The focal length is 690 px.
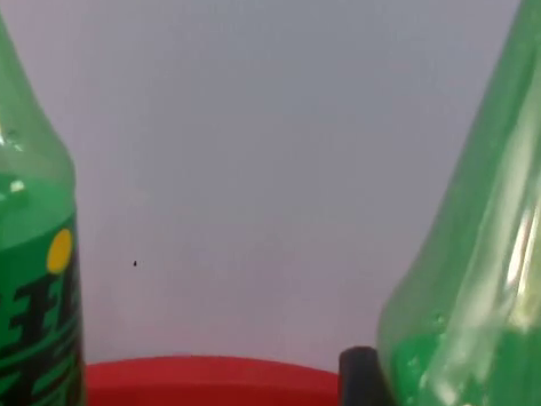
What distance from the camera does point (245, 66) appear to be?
0.29 metres

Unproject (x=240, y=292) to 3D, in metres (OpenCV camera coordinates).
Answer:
(-0.014, 0.042, 0.324)

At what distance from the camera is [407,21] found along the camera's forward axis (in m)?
0.27

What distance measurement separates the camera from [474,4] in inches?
10.59

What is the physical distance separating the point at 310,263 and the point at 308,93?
0.256 ft

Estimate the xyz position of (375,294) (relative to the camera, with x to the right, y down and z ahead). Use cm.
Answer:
(4.8, 4.2, 31.8)

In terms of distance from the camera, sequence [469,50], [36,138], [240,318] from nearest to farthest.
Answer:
[469,50] → [36,138] → [240,318]

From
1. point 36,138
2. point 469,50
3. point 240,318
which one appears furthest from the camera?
point 240,318

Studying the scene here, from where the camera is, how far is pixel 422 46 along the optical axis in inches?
10.89

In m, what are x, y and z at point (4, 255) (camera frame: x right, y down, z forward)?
(-0.053, 0.011, 0.139)

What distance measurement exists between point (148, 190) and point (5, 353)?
170 millimetres

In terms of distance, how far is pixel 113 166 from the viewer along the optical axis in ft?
1.01

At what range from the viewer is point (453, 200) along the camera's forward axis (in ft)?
0.98

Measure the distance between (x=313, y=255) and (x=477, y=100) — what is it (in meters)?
0.10

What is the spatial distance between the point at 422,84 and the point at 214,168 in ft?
0.31

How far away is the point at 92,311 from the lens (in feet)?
1.10

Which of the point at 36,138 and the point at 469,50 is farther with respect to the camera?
the point at 36,138

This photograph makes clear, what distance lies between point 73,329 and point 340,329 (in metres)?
0.18

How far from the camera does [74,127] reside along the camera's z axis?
303 millimetres

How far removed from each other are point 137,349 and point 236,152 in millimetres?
113

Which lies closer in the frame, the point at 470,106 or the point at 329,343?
the point at 470,106

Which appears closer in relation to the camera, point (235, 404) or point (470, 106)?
point (470, 106)

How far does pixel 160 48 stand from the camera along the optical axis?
0.29 meters
